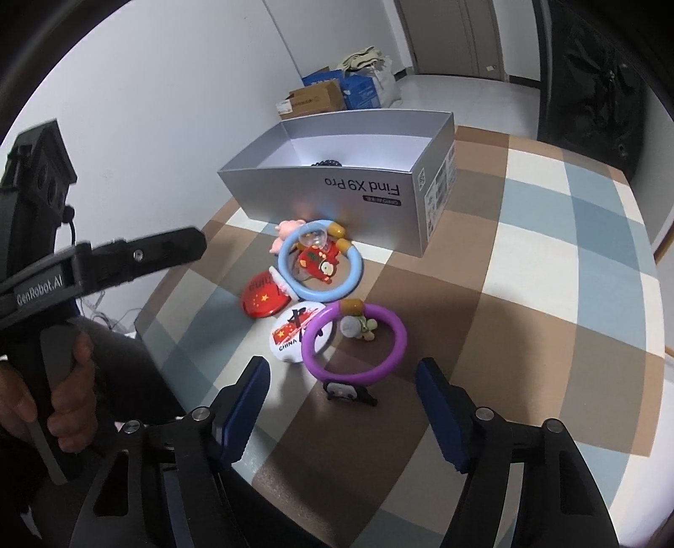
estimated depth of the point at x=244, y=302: 176 mm
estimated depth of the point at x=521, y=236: 143 mm
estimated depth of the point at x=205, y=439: 61 mm
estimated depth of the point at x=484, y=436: 60 mm
